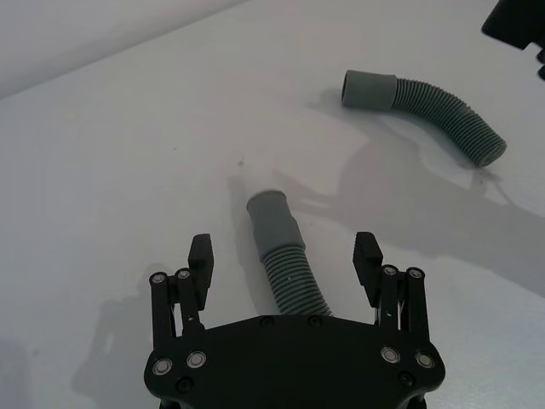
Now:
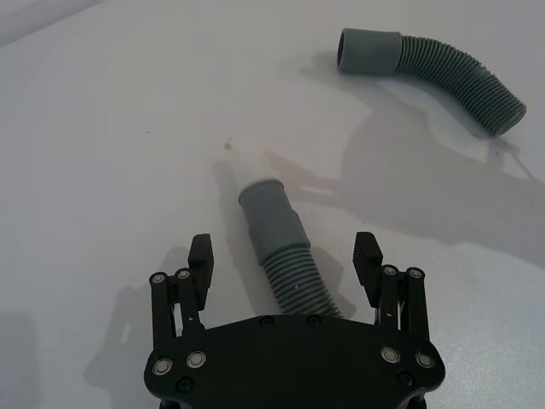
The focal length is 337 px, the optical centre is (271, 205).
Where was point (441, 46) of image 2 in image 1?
[431, 88]
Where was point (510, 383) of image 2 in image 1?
[479, 381]
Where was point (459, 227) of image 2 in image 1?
[441, 243]
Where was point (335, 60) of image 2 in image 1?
[340, 96]
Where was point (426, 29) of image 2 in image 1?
[422, 74]
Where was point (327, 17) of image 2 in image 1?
[335, 60]
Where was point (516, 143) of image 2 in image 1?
[498, 174]
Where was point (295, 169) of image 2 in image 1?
[298, 186]
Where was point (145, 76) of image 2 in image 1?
[175, 102]
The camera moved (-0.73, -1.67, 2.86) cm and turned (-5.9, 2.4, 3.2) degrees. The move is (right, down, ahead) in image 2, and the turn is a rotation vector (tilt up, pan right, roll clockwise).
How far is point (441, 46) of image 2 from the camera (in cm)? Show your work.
In image 1: (431, 88)
Lens distortion: small
Without the rotation = (431, 88) rotated by (5.9, -2.4, -3.2) degrees = (413, 41)
Disparity in x = 413 - 441 = -28 px
Pixels from centre = 413 - 271 = 142 px
Depth = (focal length · move right - pixels from centre · move ahead) / disparity = (337 · (-0.73) - 142 · 2.86) / (-28) = (-246.01 - 406.12) / (-28) = -652.13 / (-28) = 23.3 cm
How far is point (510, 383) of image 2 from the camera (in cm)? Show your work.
In image 1: (479, 381)
Lens distortion: small
Without the rotation = (479, 381) rotated by (5.9, -2.4, -3.2) degrees = (459, 325)
Disparity in y = 325 - 383 = -58 px
Pixels from centre = 325 - 205 = 120 px
Depth = (focal length · move down - pixels from centre · move ahead) / disparity = (337 · (-1.67) - 120 · 2.86) / (-58) = (-562.79 - 343.2) / (-58) = -905.99 / (-58) = 15.6 cm
